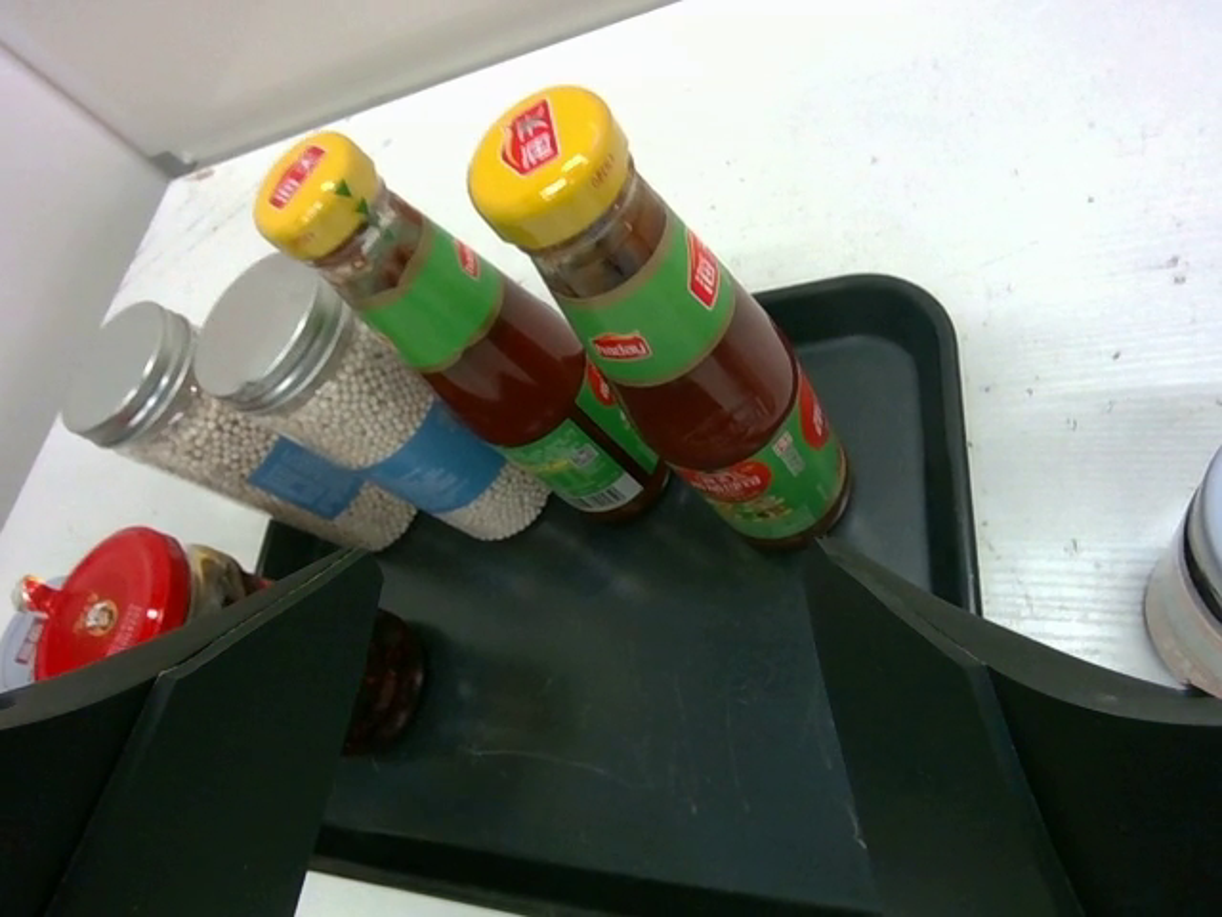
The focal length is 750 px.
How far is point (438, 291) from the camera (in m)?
0.212
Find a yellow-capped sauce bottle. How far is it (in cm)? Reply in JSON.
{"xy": [711, 383], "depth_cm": 19.5}
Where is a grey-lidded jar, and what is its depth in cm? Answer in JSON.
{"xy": [138, 402], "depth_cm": 27.0}
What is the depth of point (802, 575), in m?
0.285
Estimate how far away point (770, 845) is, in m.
0.252
